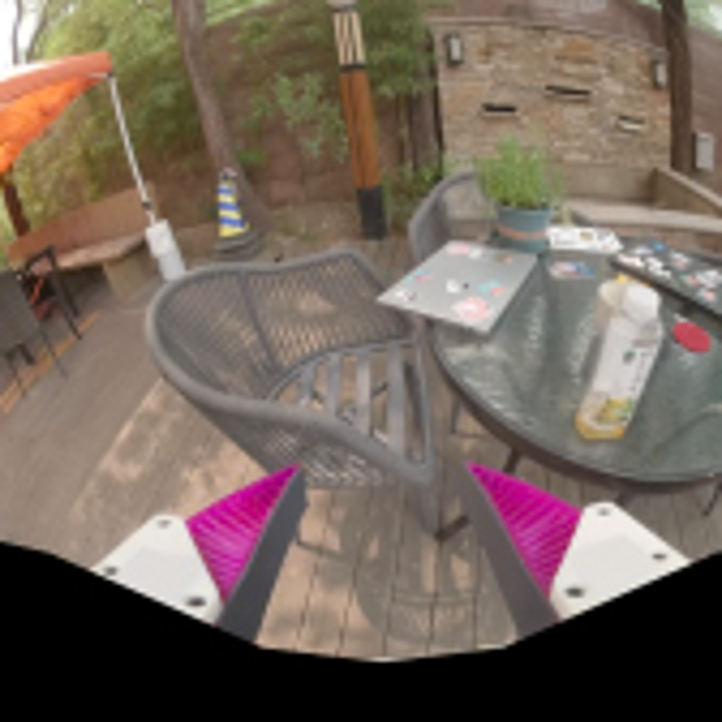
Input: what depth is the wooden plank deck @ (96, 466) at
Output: 1.31 m.
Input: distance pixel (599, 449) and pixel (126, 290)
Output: 3.22 m.
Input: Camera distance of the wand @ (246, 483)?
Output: I can't see the wand here.
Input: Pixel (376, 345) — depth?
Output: 1.06 m.
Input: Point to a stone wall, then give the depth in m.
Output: (547, 66), 2.21 m
